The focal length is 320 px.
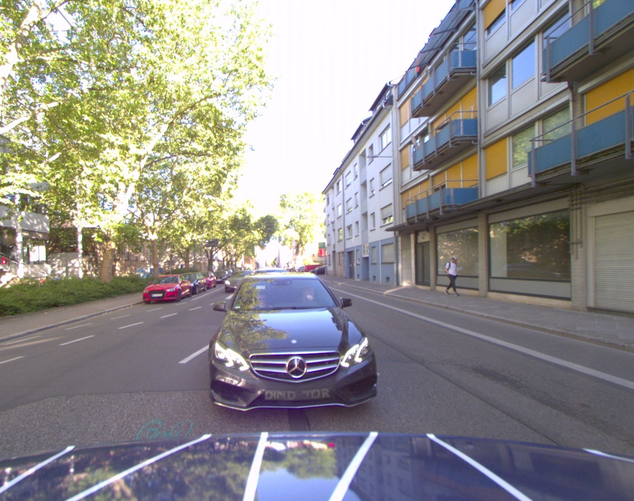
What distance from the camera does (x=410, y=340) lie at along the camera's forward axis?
7641mm

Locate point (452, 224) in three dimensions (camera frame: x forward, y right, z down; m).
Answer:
(16.75, 6.17, -1.16)

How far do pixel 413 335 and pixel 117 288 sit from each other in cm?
1623

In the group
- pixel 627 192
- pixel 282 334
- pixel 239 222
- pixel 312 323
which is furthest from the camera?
pixel 239 222

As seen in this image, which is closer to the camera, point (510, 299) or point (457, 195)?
point (510, 299)

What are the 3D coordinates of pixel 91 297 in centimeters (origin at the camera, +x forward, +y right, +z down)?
(1415, -1114, 226)

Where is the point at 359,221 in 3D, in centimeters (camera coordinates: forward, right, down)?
(3185, 366, -264)

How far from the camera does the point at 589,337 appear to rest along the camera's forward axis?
7826mm

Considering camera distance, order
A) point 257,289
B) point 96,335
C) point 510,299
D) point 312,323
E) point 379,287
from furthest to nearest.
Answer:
point 379,287 → point 510,299 → point 96,335 → point 257,289 → point 312,323

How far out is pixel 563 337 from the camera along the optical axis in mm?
7904

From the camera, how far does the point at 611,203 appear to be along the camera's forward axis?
9.69 metres

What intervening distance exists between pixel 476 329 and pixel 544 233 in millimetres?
12652

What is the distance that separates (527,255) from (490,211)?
6.70 m

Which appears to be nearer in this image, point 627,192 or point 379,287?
point 627,192

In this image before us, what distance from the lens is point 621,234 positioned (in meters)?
9.41

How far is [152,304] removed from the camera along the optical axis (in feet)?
51.4

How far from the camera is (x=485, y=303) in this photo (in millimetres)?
13365

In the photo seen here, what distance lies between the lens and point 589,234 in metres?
10.2

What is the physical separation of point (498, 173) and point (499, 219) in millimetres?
1712

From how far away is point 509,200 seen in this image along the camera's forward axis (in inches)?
464

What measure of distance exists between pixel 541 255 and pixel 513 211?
778cm

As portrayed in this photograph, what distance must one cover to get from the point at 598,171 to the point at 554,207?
3052mm

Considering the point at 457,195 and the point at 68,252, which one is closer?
the point at 457,195
